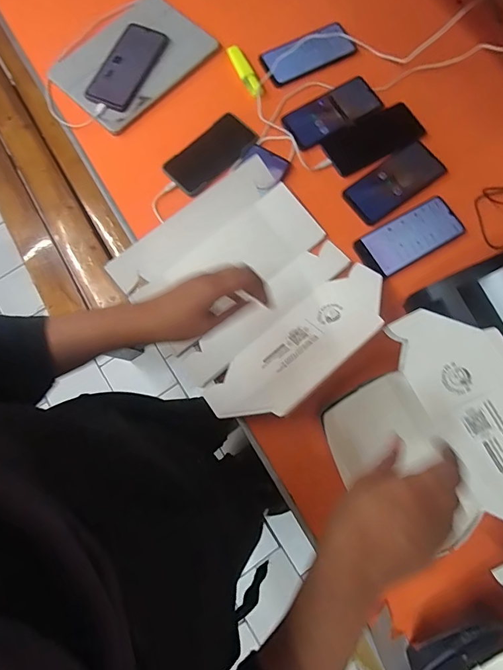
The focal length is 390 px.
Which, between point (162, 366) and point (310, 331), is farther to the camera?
point (162, 366)

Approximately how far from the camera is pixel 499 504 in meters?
0.448

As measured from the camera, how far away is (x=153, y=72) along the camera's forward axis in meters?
0.633

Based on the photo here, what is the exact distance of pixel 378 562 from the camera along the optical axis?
309 millimetres

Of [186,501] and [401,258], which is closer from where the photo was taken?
[401,258]

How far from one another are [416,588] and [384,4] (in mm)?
1047

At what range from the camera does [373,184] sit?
0.592m

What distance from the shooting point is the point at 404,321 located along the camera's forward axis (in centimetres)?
48.1

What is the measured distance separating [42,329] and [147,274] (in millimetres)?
201

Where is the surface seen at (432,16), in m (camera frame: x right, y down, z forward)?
(0.381, -0.669, 0.740)

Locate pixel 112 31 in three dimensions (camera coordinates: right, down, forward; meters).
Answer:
(-0.247, -0.542, 0.648)

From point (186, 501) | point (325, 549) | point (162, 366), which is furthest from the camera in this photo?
point (162, 366)

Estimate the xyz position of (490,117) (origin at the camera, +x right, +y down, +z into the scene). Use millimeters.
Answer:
(400, -366, 603)

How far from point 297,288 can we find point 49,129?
976mm

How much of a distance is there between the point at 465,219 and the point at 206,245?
40.4 centimetres

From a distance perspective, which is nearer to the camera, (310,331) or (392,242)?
(310,331)

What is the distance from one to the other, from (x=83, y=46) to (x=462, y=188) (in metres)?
0.698

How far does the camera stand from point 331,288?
0.553 m

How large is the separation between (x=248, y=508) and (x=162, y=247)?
90.0 cm

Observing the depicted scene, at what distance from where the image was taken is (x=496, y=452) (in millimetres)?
450

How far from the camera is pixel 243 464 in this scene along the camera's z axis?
1225 millimetres

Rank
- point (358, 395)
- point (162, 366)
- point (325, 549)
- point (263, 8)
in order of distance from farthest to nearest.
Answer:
point (162, 366), point (263, 8), point (358, 395), point (325, 549)

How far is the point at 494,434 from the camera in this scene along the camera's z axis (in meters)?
0.451
